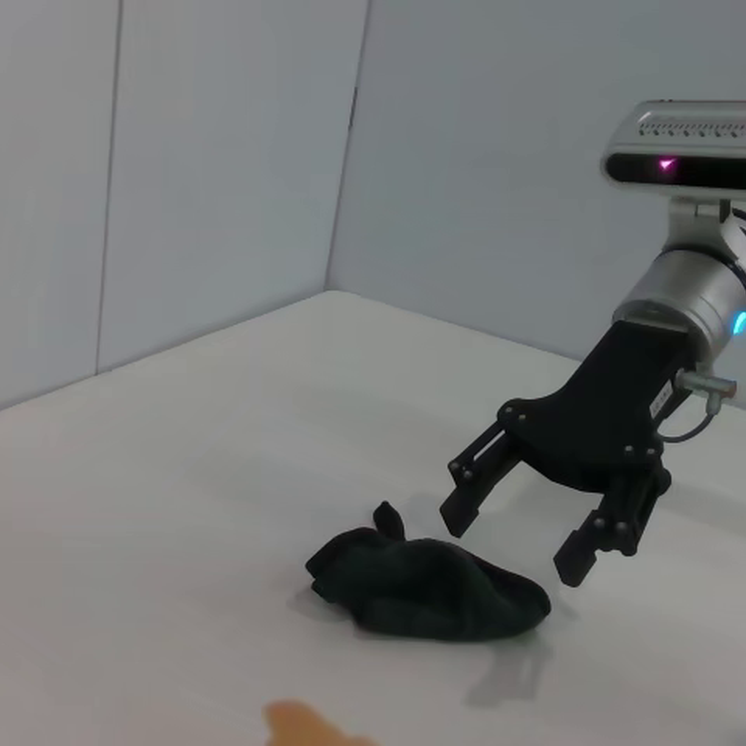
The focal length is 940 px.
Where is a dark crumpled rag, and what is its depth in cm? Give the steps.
Pixel: (423, 591)
Endpoints: (330, 541), (507, 638)
Span in the image = √((507 − 330)² + (638 − 541)²) = 202 px
Actual span ≈ 11.0 cm
Depth = focal length × actual span / span in the image = 940 × 11.0 / 202 = 51.2 cm
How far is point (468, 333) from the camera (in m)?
1.002
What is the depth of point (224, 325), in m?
0.894
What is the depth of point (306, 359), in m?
0.850
